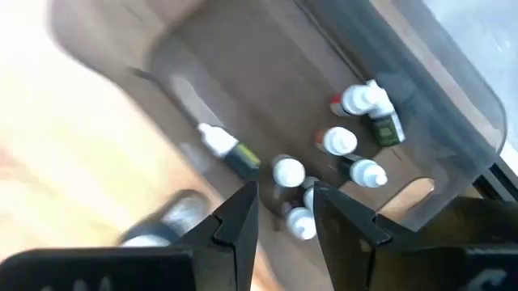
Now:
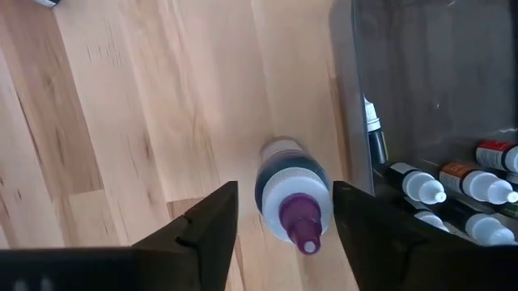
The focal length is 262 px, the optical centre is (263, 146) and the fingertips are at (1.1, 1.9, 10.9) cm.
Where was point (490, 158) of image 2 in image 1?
[339, 109]
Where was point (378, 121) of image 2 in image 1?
[233, 138]
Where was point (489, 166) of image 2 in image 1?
[343, 116]
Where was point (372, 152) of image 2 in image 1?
[240, 166]
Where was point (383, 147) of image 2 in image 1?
[245, 157]
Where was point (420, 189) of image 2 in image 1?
[287, 175]
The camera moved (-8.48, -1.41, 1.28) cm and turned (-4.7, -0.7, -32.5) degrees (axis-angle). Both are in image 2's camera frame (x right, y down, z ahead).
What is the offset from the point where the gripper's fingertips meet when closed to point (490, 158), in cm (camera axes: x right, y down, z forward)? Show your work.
Match in image 1: (339, 109)
Lens distortion: small
Without the rotation = (339, 109) rotated by (4.7, 0.7, 32.5) degrees = (357, 136)
Parallax in x = 357 - 490 = -133 px
Pixels from centre = 357 - 263 = 94 px
Depth = (focal length * move right - pixels from centre * move ahead) / parallax = (262 * (-8.48) - 94 * 1.28) / (-133) = (-2221.76 - 120.32) / (-133) = -2342.08 / (-133) = 17.6 cm
Right of the camera ≈ 15.5 cm
Down from the camera ≈ 0.8 cm
Offset = (right, down, depth) - fingertips = (15.5, 0.8, 17.6) - (1.1, 1.9, 10.9) = (14.4, -1.1, 6.7) cm
Is that point where the fingertips would close? no
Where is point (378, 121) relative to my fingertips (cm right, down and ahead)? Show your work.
Match in image 1: (233, 138)
Lens distortion: small
Without the rotation = (233, 138) rotated by (4.7, 0.7, 32.5) degrees = (251, 103)
Parallax in x = 251 - 378 = -127 px
Pixels from centre = 251 - 263 = -12 px
Depth = (focal length * move right - pixels from centre * move ahead) / parallax = (262 * (-8.48) - (-12) * 1.28) / (-127) = (-2221.76 - (-15.36)) / (-127) = -2206.4 / (-127) = 17.4 cm
Right of the camera = (x - centre x) * depth / focal length = (378 - 263) * 17.4 / 262 = 7.6 cm
Down from the camera = (y - centre y) * depth / focal length = (121 - 146) * 17.4 / 262 = -1.7 cm
Offset = (right, down, depth) - fingertips = (7.6, -1.7, 17.4) - (1.1, 1.9, 10.9) = (6.5, -3.6, 6.5) cm
Is that point where the fingertips would close? no
